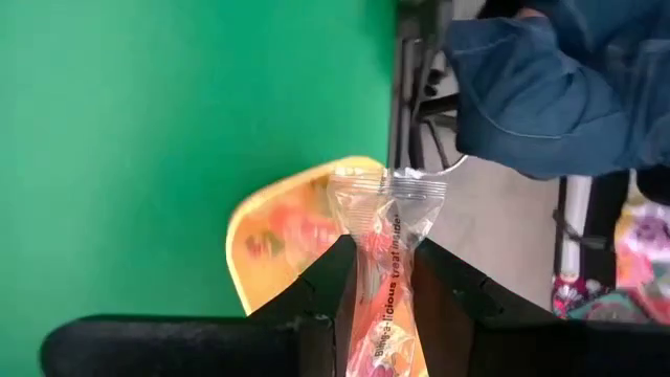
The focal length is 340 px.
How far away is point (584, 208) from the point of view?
164.6 centimetres

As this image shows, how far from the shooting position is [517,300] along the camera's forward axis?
6.4cm

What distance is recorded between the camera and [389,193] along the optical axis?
0.111 meters

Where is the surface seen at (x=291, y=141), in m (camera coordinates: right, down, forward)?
(-0.033, -0.035, 0.240)

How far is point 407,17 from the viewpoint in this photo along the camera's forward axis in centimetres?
27.0

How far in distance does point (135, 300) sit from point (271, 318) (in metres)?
0.186

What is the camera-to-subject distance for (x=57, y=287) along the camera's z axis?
0.183 m

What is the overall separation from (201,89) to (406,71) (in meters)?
0.162

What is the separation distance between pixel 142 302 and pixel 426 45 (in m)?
0.260

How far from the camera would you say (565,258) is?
1706 millimetres

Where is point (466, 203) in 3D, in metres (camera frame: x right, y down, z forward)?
(0.535, 0.048, 1.413)

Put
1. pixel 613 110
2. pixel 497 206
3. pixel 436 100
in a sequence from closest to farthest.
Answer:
1. pixel 613 110
2. pixel 436 100
3. pixel 497 206

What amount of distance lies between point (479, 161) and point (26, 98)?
1474mm

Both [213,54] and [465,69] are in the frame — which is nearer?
[213,54]

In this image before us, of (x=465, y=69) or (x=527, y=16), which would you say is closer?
(x=465, y=69)

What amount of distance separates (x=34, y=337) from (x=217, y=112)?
15.9 cm

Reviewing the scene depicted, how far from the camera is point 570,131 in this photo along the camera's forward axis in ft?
1.522

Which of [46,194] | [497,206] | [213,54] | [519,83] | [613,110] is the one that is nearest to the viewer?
[46,194]

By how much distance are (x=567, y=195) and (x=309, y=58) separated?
1.861 meters

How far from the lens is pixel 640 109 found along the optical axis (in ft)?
1.783

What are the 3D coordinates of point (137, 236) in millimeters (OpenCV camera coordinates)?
(-119, 26, 199)

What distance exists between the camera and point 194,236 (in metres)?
0.214

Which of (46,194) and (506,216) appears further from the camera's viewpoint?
(506,216)
